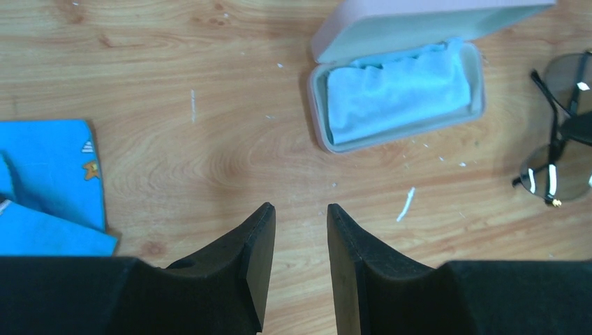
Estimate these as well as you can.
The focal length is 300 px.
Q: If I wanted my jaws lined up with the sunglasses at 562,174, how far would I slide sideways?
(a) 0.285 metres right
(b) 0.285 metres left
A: a
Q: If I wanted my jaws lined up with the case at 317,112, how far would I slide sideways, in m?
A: 0.011 metres right
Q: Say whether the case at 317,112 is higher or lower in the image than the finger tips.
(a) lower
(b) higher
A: b
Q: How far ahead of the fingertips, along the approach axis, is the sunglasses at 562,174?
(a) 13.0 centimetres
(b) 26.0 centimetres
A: a
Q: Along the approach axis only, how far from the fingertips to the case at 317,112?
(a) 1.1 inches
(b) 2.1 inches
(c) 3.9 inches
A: c
